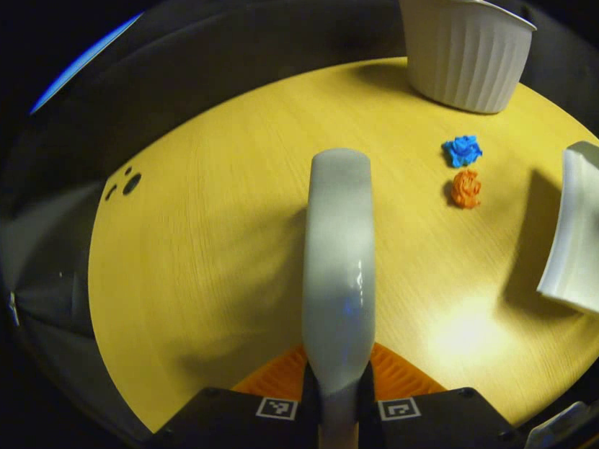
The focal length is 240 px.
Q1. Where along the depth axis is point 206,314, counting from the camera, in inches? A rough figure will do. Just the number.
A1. 7

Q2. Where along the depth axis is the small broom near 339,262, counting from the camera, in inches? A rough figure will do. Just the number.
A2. 4

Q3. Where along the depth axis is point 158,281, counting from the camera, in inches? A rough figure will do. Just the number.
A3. 9

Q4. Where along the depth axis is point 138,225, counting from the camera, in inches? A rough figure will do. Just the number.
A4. 11

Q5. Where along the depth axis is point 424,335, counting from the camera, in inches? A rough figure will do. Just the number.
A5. 5

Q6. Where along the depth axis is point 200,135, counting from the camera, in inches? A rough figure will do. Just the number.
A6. 13

